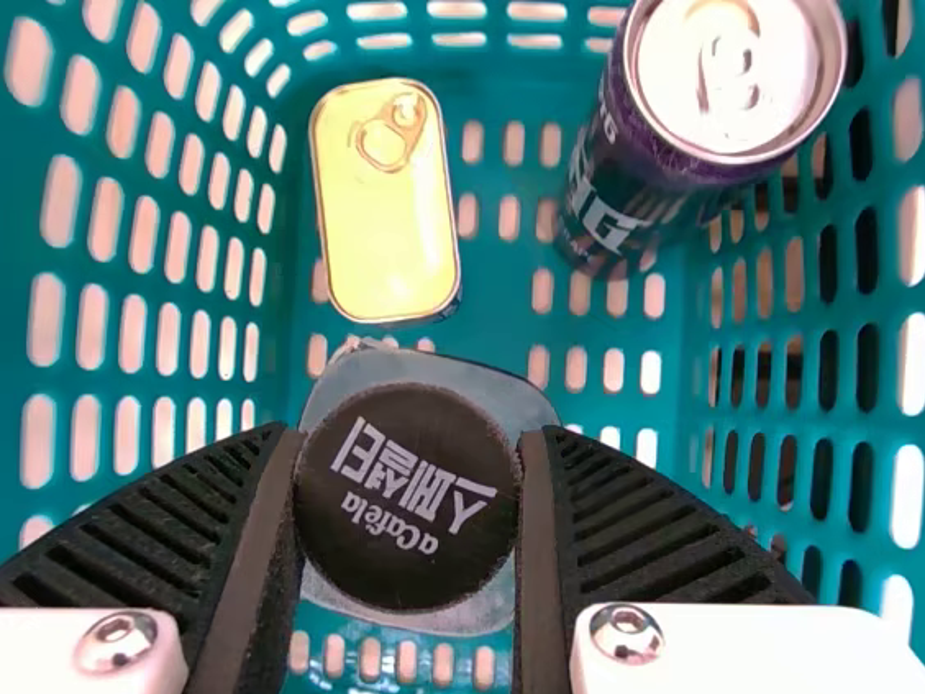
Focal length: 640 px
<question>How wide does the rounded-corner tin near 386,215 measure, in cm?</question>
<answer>5.6 centimeters</answer>
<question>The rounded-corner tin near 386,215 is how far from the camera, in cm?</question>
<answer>26.5 centimeters</answer>
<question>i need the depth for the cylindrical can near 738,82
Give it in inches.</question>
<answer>6.2 inches</answer>
